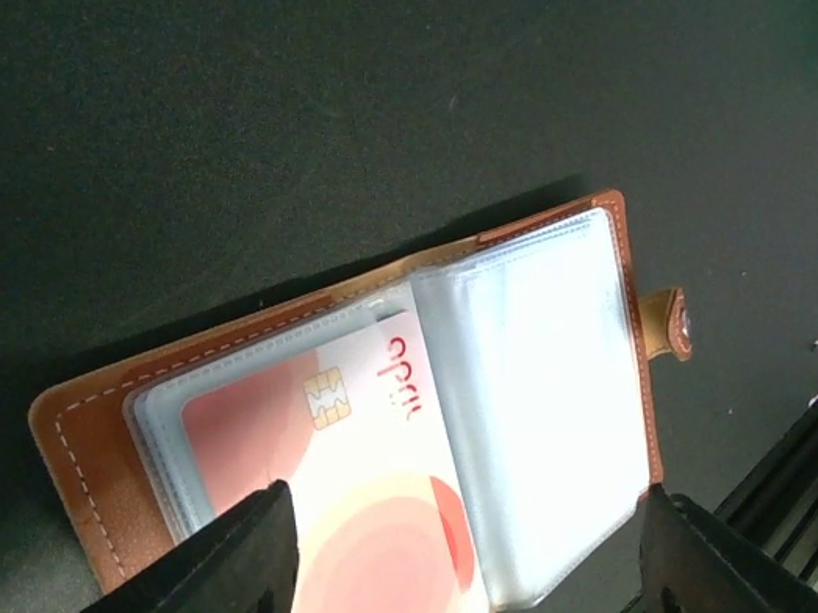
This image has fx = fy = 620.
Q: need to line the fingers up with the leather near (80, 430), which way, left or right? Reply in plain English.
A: The leather near (80, 430)? left.
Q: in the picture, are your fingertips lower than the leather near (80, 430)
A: Yes.
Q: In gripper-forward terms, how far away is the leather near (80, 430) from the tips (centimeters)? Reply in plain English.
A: The leather near (80, 430): 1.1 cm.
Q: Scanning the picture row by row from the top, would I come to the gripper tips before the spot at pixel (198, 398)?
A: No.
